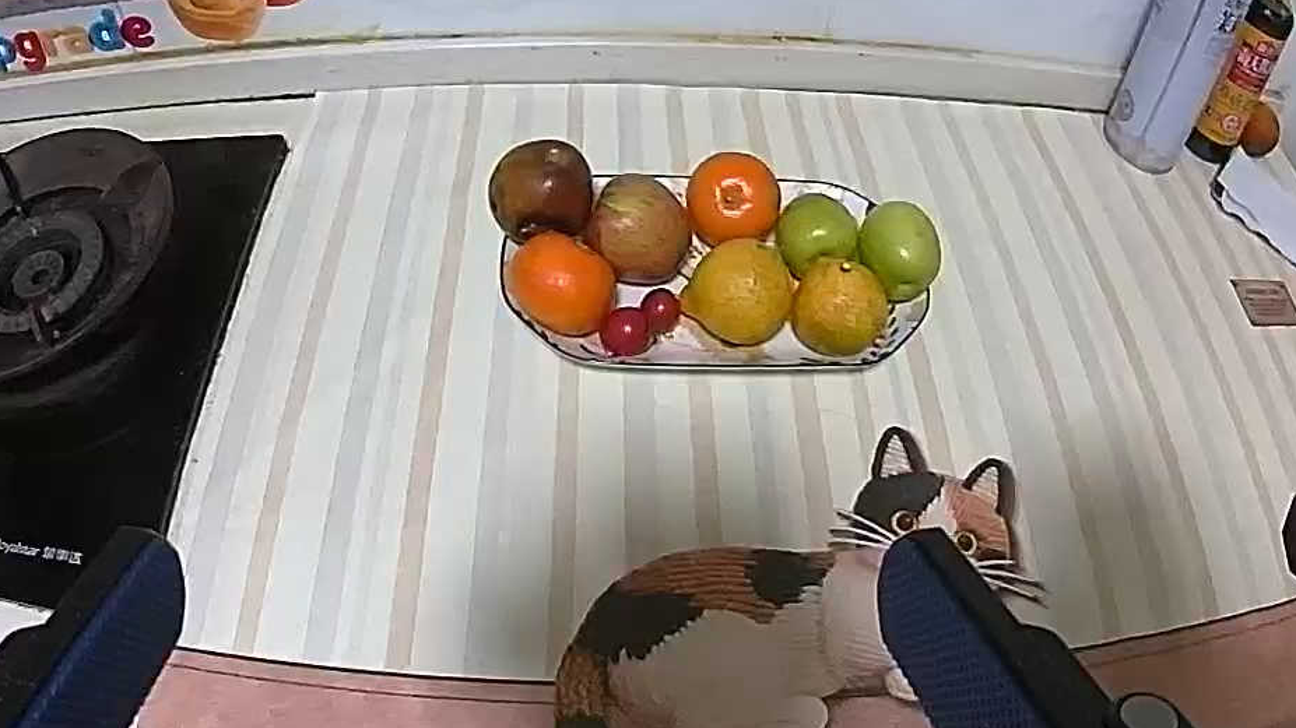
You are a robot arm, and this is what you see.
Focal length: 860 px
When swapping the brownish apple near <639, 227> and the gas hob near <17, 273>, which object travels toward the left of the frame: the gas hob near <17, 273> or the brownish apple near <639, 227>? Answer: the brownish apple
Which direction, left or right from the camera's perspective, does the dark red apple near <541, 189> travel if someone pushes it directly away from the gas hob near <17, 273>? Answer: right
